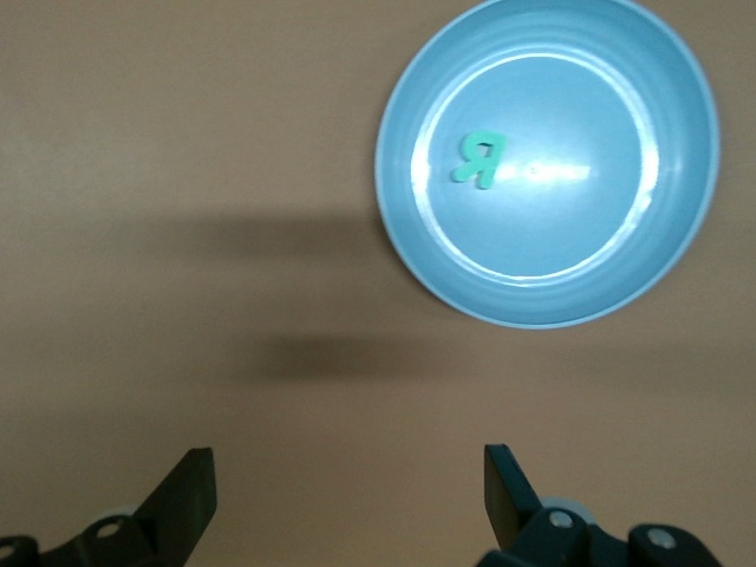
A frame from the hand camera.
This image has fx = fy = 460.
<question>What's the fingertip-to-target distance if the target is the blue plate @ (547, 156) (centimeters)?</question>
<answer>21.9 cm</answer>
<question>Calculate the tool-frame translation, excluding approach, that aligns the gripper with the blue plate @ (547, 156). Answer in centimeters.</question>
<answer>11.7 cm to the right / 12.5 cm up</answer>
